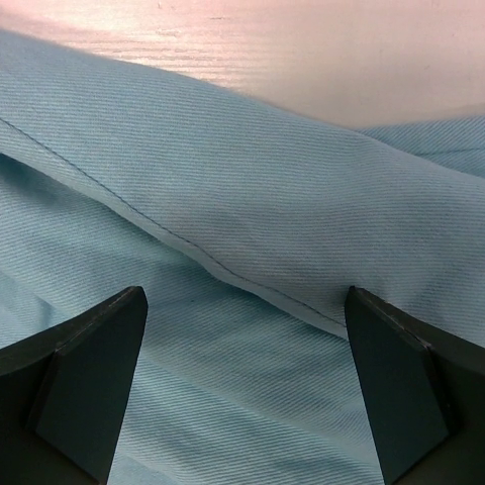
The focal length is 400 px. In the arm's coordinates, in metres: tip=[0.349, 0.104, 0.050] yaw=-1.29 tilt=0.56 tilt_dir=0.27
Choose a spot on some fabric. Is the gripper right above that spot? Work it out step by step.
Fabric: at (86, 177)
Going straight down, the gripper lands at: (243, 293)
Offset right in the image ≈ -0.056 m
Offset up in the image ≈ 0.044 m
Image right, in the arm's axes = (cos(yaw), sin(yaw)) = (cos(-1.29), sin(-1.29)) = (0.277, -0.961)
Image up, in the arm's axes = (-sin(yaw), cos(yaw)) = (0.961, 0.277)
Move = offset right × image right + offset up × image up = -0.056 × (0.277, -0.961) + 0.044 × (0.961, 0.277) = (0.027, 0.066) m
Target = tip + move = (0.349, 0.104) + (0.027, 0.066) = (0.376, 0.170) m
Length of the move = √(0.027² + 0.066²) = 0.071 m
Lined up (within 0.02 m)? 0.071 ≥ 0.02, so no
